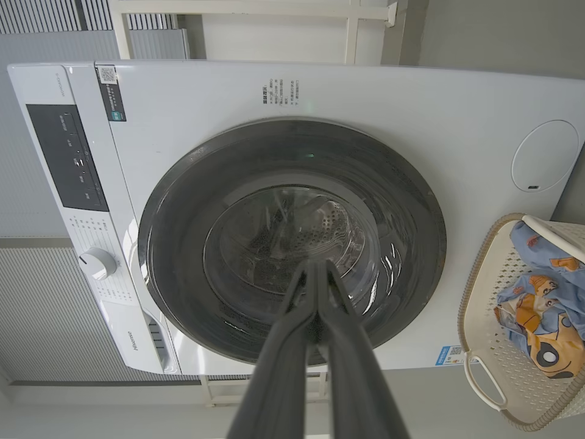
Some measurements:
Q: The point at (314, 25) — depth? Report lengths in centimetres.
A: The point at (314, 25) sits about 106.9 cm away.
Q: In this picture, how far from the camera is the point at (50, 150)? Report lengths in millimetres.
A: Somewhere near 411 mm.
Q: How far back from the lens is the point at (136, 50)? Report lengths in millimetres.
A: Estimated at 1022 mm.
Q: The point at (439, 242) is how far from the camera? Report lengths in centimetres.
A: Roughly 42.8 cm.
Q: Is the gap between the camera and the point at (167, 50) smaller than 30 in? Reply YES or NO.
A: NO
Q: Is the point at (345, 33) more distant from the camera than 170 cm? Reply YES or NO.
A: NO
